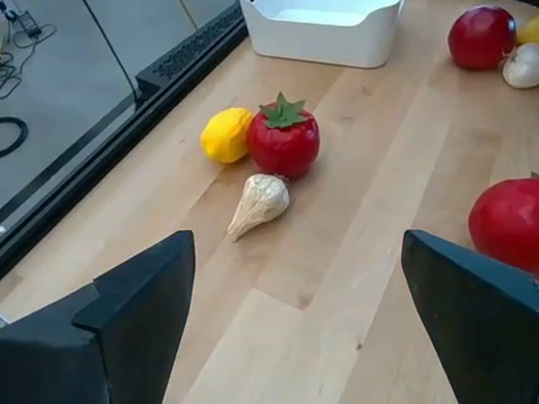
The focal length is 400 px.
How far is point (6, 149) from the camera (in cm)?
179.4
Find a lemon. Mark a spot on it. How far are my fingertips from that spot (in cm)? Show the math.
Where the fingertips would meet: pixel (299, 254), depth ~ 11.0 cm
Lemon: pixel (224, 136), depth ~ 38.6 cm
Forward = object depth - fingertip depth = 38.6 - 11.0 = 27.6 cm
Right of the fingertips ~ -4.6 cm
Down from the fingertips ~ -6.5 cm
Distance = sqrt(forward**2 + right**2 + down**2) = sqrt(27.6**2 + (-4.6)**2 + (-6.5)**2) = 28.7 cm
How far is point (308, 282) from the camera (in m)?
0.32
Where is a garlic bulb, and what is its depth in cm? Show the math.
Position in the image: (262, 205)
Edge pixels: (244, 188), (263, 222)
Apparent span = sqrt((263 - 244)**2 + (222 - 188)**2) = 39 px
Real span ~ 3.3 cm
Distance from the camera = focal length * real span / apparent span = 400 * 3.3 / 39 = 33.8 cm
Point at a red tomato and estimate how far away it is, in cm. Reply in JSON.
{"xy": [524, 221], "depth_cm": 26.6}
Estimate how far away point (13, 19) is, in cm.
256.9
